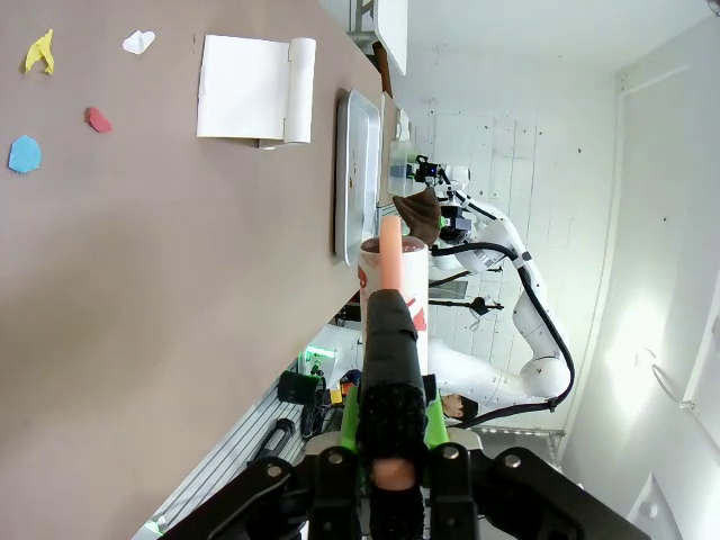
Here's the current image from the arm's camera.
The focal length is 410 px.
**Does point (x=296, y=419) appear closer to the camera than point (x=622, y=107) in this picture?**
yes

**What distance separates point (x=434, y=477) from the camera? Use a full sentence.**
Point (x=434, y=477) lies at roughly 94 millimeters from the camera.

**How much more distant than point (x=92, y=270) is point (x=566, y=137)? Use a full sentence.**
With point (x=92, y=270) set to zero depth, point (x=566, y=137) sits at 3151 millimeters.

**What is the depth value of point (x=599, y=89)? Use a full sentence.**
Point (x=599, y=89) appears at a camera distance of 3163 millimeters.

